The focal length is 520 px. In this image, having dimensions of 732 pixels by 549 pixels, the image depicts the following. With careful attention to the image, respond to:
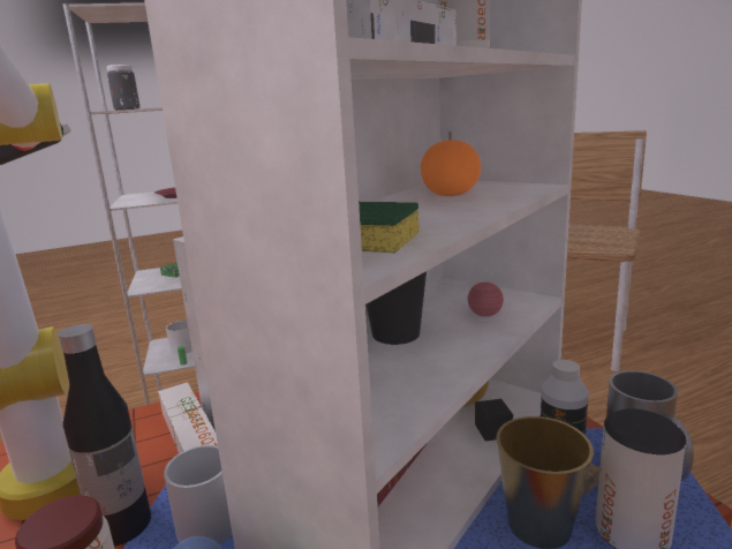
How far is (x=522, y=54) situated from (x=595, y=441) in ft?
1.545

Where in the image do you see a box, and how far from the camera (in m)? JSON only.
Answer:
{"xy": [186, 418], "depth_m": 0.685}

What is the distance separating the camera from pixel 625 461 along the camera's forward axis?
0.474 meters

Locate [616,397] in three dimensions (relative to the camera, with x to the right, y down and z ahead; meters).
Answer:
(0.270, 0.131, 0.573)

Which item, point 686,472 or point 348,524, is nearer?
point 348,524

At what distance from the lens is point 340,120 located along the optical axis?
291 millimetres

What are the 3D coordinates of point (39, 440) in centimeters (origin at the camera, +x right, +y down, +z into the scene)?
(-36.6, 18.4, 57.8)

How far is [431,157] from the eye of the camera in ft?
1.928

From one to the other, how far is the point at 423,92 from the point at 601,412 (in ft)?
4.788

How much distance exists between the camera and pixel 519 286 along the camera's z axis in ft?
2.365

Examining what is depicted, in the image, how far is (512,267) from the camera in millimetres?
718

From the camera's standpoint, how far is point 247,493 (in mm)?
477

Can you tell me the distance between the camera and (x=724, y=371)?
1.950 metres

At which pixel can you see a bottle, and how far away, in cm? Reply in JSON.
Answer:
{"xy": [565, 396], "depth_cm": 61.8}

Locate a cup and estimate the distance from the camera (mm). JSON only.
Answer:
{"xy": [537, 491], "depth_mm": 483}

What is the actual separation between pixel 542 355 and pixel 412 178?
0.305 m

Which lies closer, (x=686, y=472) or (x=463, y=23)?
(x=463, y=23)

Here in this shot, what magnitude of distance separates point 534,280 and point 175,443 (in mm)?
524

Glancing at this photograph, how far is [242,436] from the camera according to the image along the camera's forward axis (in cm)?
45.4

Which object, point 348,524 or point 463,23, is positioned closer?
point 348,524
